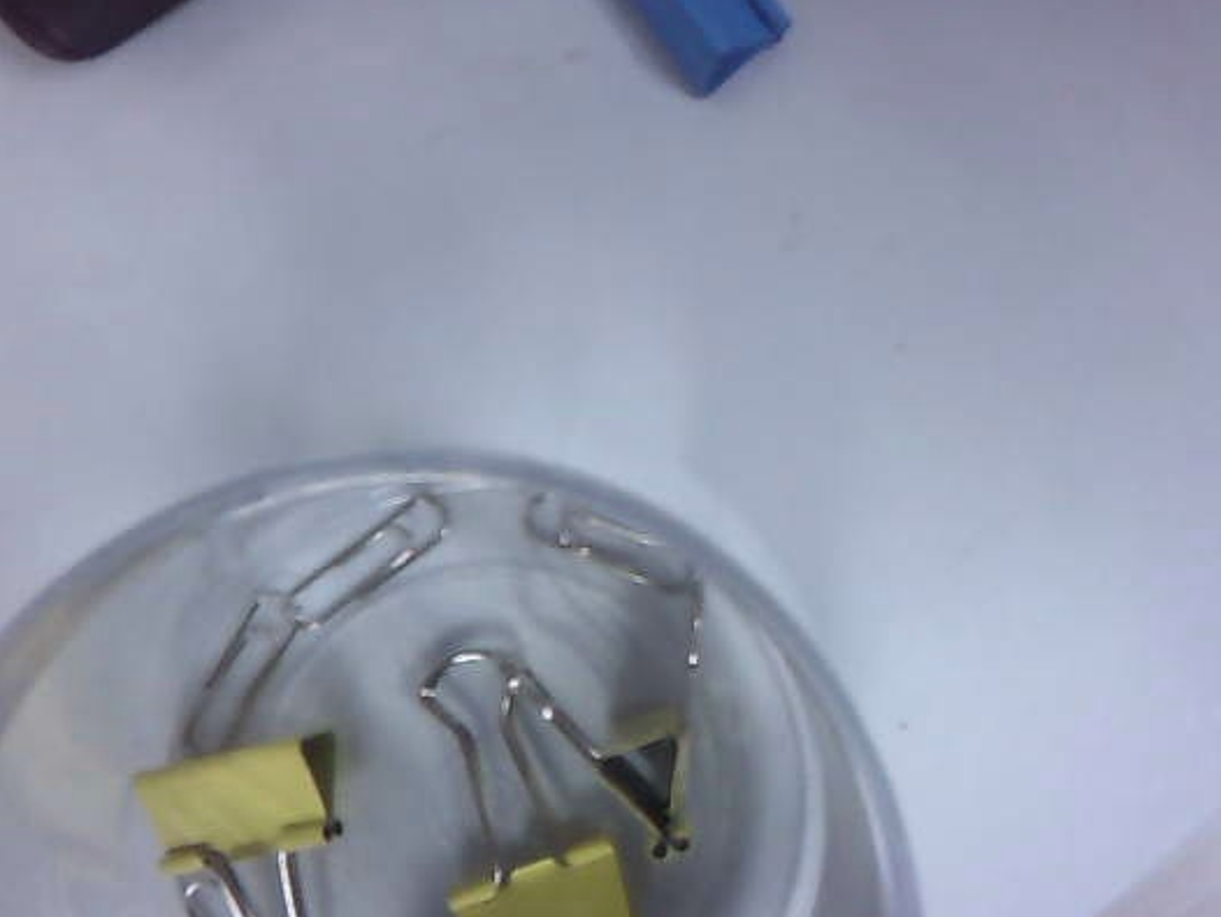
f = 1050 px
Prompt: Tell me how long the yellow clip at 249,802 is, end to end. Measure in cm. Reply in plain English.
Response: I'd guess 2.5 centimeters.

Prompt: Do you know how wide the yellow clip at 249,802 is? Measure in cm. Reply in plain English.
Response: I'd estimate 1.6 centimeters.

